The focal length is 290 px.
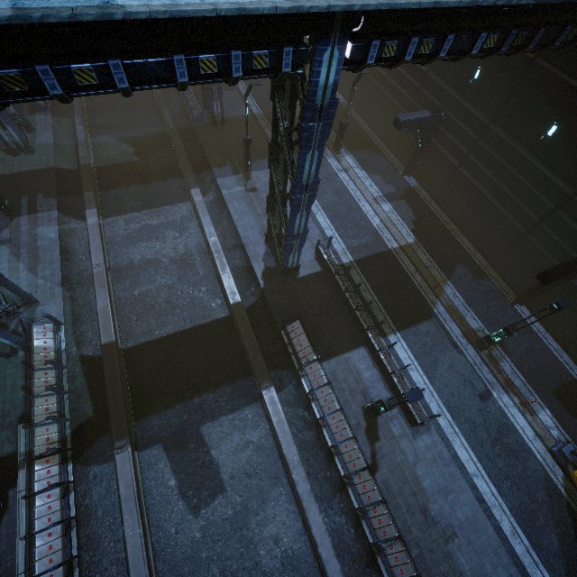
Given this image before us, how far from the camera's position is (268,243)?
18141 millimetres

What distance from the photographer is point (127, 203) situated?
20.1 meters

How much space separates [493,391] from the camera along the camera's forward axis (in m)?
14.8

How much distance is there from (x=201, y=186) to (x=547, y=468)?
25616mm

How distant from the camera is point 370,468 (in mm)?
11438

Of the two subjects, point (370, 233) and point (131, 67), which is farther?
point (370, 233)

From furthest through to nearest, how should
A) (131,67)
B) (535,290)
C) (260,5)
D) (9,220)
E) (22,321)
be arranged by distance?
(9,220), (535,290), (22,321), (131,67), (260,5)

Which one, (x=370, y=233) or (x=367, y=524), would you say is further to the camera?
(x=370, y=233)

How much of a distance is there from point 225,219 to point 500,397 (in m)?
18.8

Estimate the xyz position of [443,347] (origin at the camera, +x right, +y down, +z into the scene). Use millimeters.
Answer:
(8437, 3222, 15742)

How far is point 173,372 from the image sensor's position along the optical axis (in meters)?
14.8

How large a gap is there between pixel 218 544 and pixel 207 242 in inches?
604

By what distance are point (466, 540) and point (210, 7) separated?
18.8 meters

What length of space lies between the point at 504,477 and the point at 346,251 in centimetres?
1354

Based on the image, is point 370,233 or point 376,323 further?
point 370,233

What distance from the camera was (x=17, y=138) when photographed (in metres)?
19.0

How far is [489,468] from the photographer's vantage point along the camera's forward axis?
13.0 metres

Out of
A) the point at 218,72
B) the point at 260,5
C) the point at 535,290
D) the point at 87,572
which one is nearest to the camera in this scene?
the point at 260,5

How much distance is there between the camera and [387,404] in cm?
1154

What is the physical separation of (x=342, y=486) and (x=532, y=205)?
1729cm

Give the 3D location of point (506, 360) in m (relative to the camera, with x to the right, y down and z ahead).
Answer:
(11.87, 3.91, 15.73)

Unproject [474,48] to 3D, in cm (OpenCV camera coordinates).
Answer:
(596, -769, 923)

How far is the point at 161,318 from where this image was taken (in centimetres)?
1617
